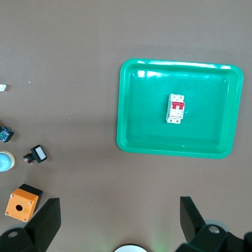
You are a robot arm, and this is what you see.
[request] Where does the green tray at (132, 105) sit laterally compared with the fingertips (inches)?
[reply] 0.5in right, roughly.
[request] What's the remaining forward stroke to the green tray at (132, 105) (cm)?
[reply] That'd be 43.9cm.
